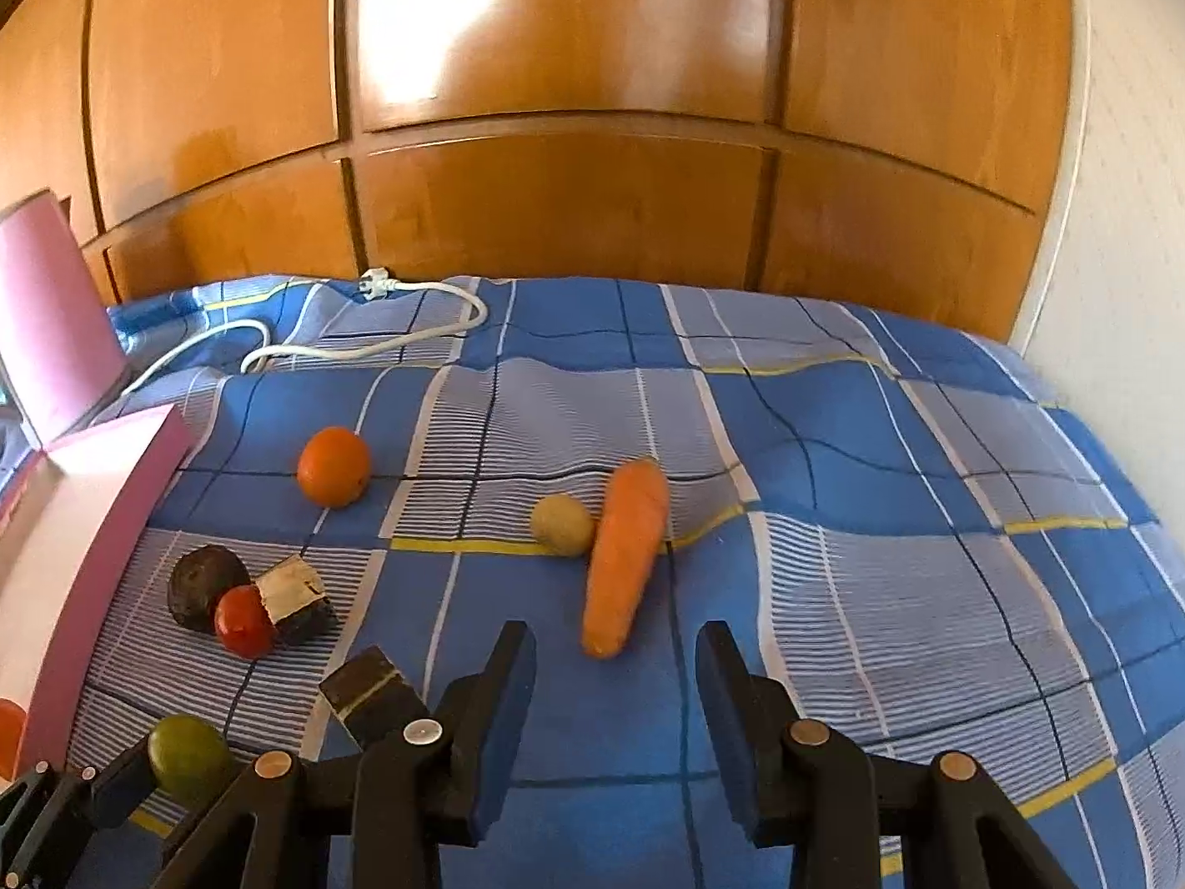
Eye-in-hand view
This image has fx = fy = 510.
### The blue checked cloth — depth?
A: 48.6 centimetres B: 103.5 centimetres C: 22.9 centimetres
C

### How broad is the carrot located at column 632, row 526?
A: 1.1 centimetres B: 5.1 centimetres C: 2.4 centimetres D: 10.8 centimetres
C

### please estimate depth for the carrot located at column 632, row 526
A: 38.6 centimetres B: 20.3 centimetres C: 73.4 centimetres D: 139.6 centimetres
B

### I'd like the distance from the camera to the dark round fruit located at column 210, row 568.
A: 30.0 centimetres B: 16.8 centimetres
B

### Let me check the distance from the carrot located at column 632, row 526 to the blue checked cloth located at column 910, row 538.
A: 14.5 centimetres B: 1.6 centimetres C: 7.0 centimetres D: 3.4 centimetres
A

